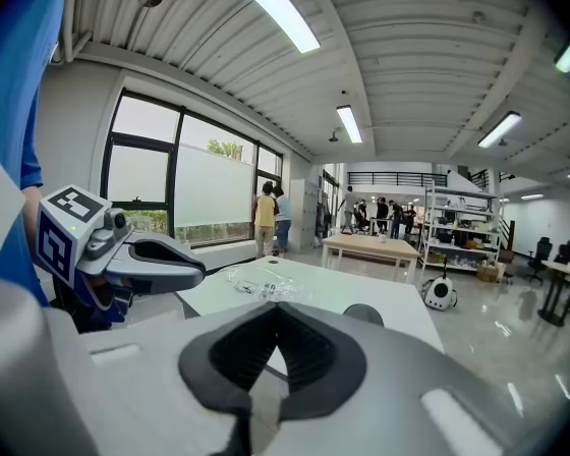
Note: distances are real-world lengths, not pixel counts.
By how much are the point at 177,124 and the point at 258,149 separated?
1808 millimetres

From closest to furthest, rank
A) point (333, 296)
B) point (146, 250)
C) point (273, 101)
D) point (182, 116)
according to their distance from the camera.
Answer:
point (146, 250) → point (333, 296) → point (182, 116) → point (273, 101)

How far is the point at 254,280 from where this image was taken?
608 millimetres

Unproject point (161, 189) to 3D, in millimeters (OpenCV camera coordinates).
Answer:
(-1777, -552, 1792)

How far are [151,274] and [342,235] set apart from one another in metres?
2.236

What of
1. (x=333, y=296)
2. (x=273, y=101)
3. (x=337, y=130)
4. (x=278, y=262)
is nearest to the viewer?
(x=333, y=296)

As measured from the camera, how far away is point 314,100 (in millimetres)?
2094

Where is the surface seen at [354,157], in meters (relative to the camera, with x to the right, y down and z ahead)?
(2.028, -2.038, 4.000)

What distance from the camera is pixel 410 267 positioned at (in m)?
1.242

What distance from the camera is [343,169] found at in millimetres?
4886

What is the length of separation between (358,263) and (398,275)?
1.002 meters

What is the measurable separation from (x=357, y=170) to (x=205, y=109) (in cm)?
486.7

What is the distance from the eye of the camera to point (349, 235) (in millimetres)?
2179

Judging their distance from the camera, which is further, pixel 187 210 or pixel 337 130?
pixel 337 130

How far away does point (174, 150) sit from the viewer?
1782mm

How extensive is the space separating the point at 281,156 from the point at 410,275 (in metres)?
3.873

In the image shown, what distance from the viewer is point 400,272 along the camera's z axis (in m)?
2.820

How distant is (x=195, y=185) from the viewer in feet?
7.337

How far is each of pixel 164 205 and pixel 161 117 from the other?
133.3cm

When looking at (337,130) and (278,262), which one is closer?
(278,262)

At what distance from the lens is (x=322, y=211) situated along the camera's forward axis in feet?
15.765

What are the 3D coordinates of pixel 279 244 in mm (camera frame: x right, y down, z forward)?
(-117, 356, 3214)

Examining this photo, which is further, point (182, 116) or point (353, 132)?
point (353, 132)
